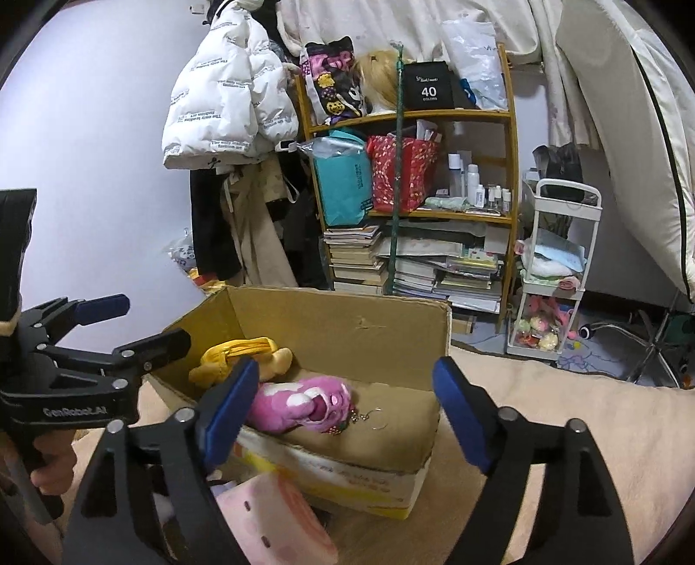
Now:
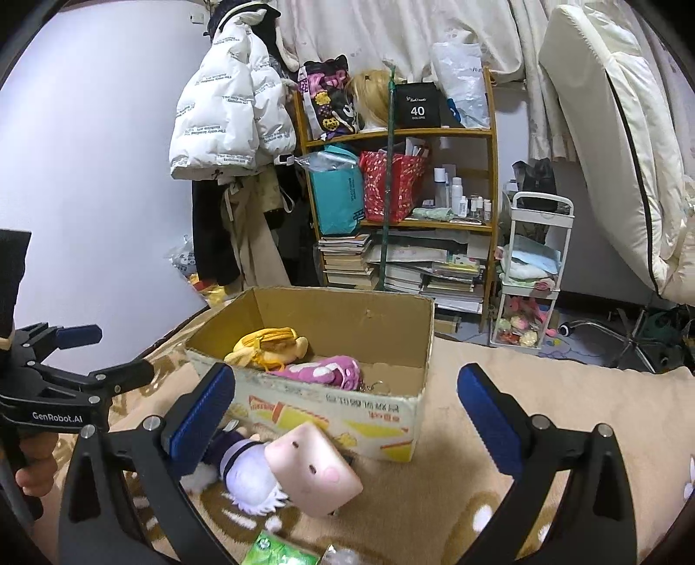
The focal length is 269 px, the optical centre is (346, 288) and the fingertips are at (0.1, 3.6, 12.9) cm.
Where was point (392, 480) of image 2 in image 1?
[378, 542]
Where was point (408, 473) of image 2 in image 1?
[398, 533]
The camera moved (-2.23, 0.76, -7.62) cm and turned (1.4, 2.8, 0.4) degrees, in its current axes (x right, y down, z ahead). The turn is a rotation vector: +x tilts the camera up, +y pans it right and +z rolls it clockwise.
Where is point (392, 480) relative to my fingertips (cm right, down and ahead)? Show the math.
In image 1: (378, 542)
Lens distortion: too large to triangulate
Depth ~ 20.8 cm
Right of the camera ~ 4.5 cm
Down from the camera ~ 18.5 cm
From the fingertips = (right, down, depth) - fingertips = (4.5, 18.5, 20.8) - (0.1, 3.6, 12.9) = (4.4, 14.9, 7.9) cm
Is that point where the fingertips would close? no
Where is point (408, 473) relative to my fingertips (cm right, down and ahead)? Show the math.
In image 1: (398, 533)
Lens distortion: too large to triangulate
Depth ~ 21.2 cm
Right of the camera ~ 6.1 cm
Down from the camera ~ 18.1 cm
From the fingertips = (right, down, depth) - fingertips = (6.1, 18.1, 21.2) - (0.1, 3.6, 12.9) = (6.0, 14.5, 8.3) cm
Is that point where the fingertips would close? no
